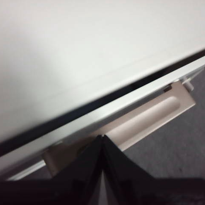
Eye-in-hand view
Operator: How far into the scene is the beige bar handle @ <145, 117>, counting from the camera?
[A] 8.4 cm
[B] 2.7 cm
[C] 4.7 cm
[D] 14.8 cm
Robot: D
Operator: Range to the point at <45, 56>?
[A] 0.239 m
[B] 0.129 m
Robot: B
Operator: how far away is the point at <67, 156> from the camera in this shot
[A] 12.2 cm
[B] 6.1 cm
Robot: A
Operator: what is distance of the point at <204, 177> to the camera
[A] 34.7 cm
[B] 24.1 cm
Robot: A
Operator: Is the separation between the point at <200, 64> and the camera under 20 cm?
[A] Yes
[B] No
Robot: A
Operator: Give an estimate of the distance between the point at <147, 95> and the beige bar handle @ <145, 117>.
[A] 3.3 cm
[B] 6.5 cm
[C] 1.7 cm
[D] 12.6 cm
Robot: C
